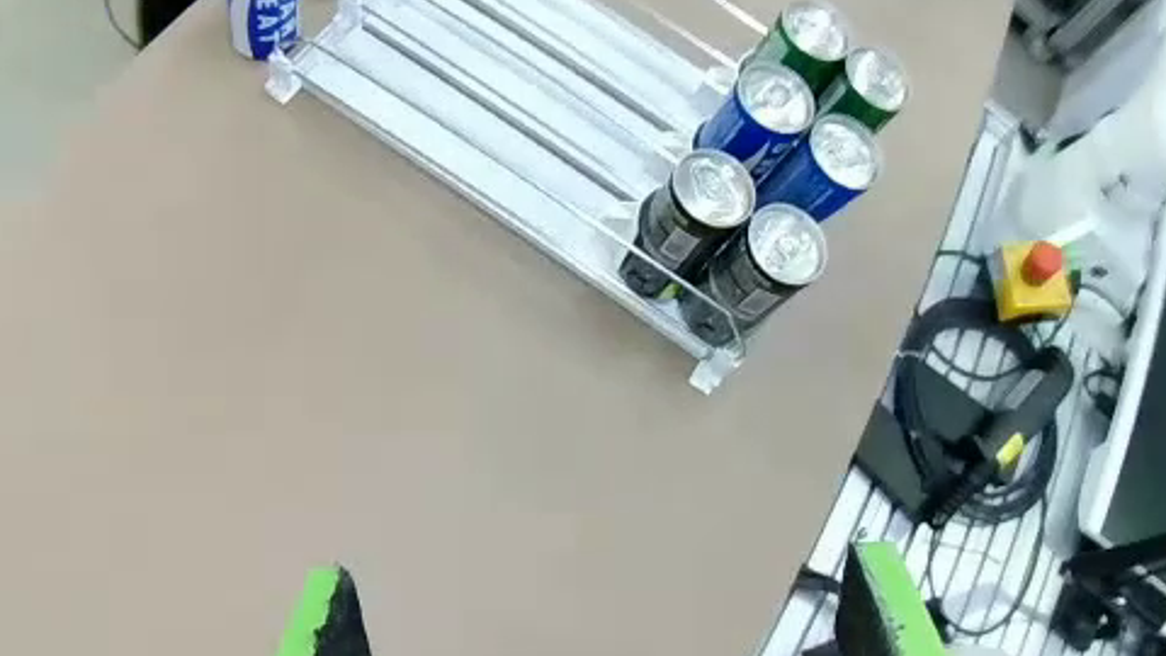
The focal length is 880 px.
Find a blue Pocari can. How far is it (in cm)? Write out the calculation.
Position in the image: (761, 122)
Endpoints: (728, 97), (793, 143)
Size in pixels = √((793 − 728)² + (143 − 97)²) = 80 px
True size ≈ 4.9 cm
Distance from the camera = focal length × true size ÷ size in pixels = 880 × 4.9 ÷ 80 = 53.9 cm
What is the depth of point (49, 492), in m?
0.48
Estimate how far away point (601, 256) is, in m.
0.60
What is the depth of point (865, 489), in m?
0.76
